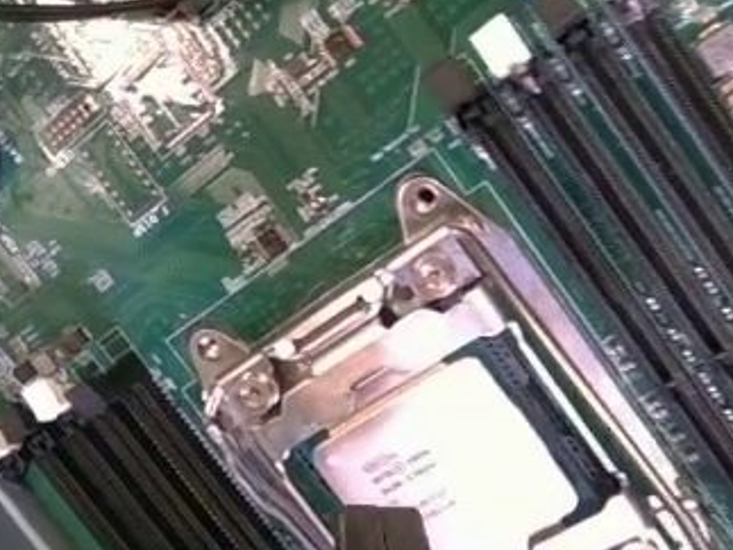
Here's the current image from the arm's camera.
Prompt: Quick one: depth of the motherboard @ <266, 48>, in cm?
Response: The motherboard @ <266, 48> sits about 17.0 centimeters away.

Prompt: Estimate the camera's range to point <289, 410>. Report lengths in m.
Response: Looks like 0.182 meters.

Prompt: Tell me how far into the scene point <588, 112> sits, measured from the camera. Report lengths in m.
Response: Point <588, 112> sits about 0.158 meters away.

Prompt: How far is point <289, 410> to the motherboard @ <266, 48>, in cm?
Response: The distance is about 7.2 centimeters.

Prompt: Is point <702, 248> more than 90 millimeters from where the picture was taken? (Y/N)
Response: Y

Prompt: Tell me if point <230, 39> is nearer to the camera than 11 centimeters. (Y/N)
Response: N

